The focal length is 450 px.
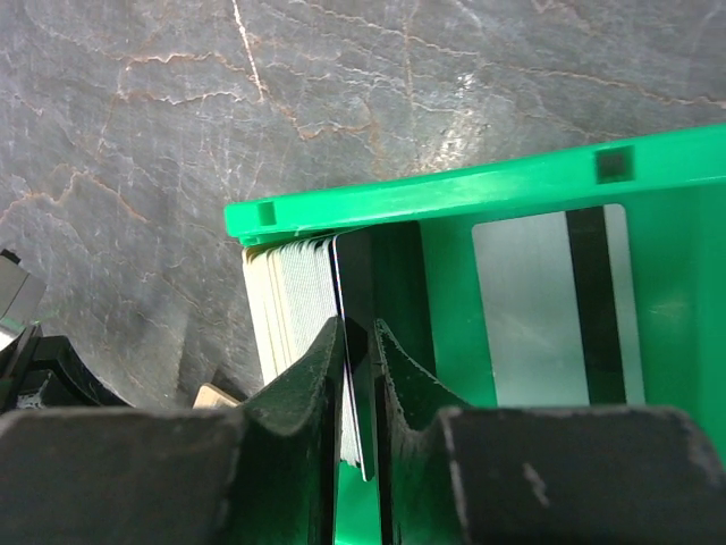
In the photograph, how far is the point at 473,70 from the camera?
0.551ft

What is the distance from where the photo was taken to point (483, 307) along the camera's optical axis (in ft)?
0.583

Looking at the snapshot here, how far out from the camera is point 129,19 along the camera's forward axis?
247 millimetres

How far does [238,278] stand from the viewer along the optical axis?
0.251 metres

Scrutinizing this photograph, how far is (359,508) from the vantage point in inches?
5.98

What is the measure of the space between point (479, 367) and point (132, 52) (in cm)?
25.3

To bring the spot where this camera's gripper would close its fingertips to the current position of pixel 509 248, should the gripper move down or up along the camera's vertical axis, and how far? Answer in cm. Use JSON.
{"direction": "up", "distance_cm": 2.7}

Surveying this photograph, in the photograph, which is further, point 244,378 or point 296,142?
point 244,378

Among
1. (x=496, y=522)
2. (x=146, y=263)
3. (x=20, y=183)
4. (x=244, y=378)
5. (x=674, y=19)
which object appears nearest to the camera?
(x=496, y=522)

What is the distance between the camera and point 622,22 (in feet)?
0.471

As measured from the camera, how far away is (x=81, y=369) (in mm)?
249

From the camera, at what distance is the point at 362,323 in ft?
0.467

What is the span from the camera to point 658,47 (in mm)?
141

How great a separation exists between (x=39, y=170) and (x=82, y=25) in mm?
116

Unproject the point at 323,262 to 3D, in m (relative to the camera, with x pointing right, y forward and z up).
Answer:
(-0.012, 0.141, 0.004)

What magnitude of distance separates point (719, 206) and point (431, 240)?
9.5 centimetres

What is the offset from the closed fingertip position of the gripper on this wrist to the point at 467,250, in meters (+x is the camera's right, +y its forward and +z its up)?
(0.044, 0.027, 0.027)

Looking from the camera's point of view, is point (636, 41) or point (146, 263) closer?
point (636, 41)

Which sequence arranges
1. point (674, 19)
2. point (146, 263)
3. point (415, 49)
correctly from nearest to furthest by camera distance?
point (674, 19)
point (415, 49)
point (146, 263)

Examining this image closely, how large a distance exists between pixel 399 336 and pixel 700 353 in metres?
0.101

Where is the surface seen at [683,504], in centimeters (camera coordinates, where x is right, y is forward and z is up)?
(2.2, 3.0, -1.6)

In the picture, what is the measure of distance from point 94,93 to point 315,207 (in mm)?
237

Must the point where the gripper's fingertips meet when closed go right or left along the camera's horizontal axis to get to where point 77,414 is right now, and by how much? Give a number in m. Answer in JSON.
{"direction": "left", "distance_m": 0.020}

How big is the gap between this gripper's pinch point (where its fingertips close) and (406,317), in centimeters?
2.7

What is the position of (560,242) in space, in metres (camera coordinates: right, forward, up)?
(0.071, 0.157, 0.011)

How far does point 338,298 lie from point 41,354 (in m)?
0.189
